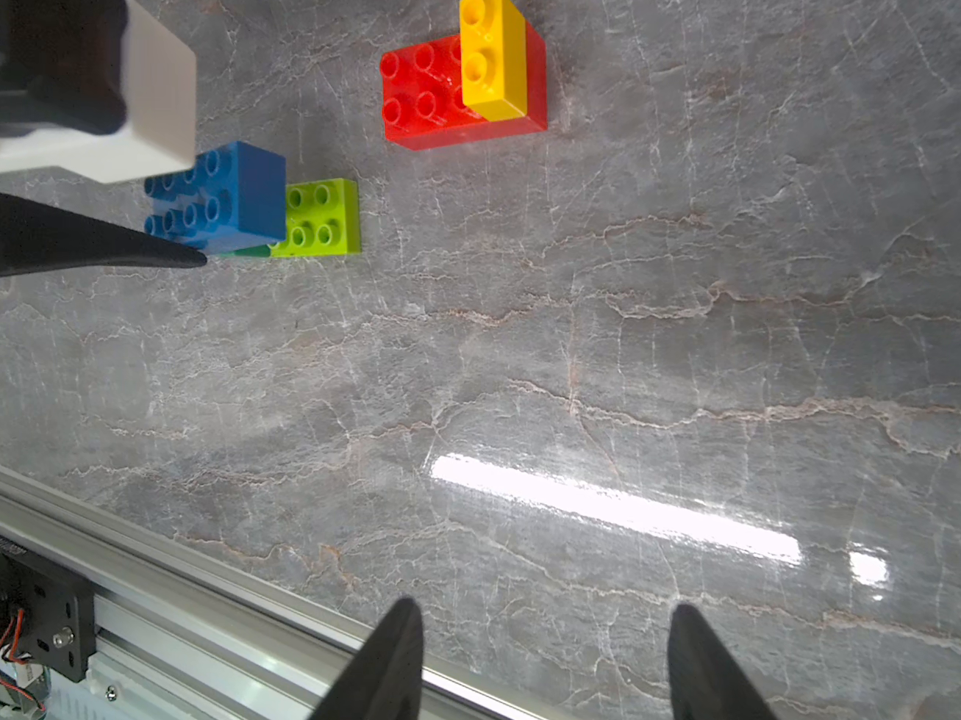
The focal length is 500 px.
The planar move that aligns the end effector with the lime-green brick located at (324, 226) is 100 mm left and 33 mm up.
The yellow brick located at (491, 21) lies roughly 163 mm from the fingertips.
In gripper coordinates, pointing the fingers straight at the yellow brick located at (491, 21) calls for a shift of 17 mm left and 104 mm up.
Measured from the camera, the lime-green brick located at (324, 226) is 229 mm away.
